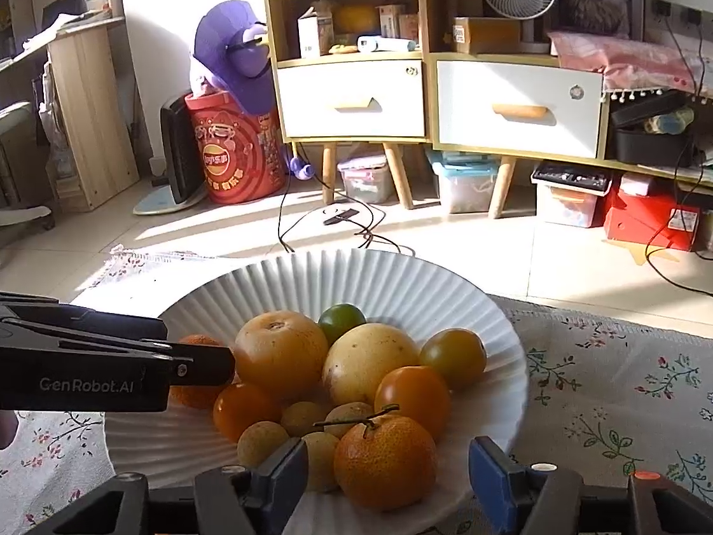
| greater camera distance (the floral cloth at (710, 415), the stemmed mandarin at (386, 462)) | the floral cloth |
| the stemmed mandarin at (386, 462) - width | 4 cm |
| the white ribbed plate at (392, 273) depth | 29 cm |
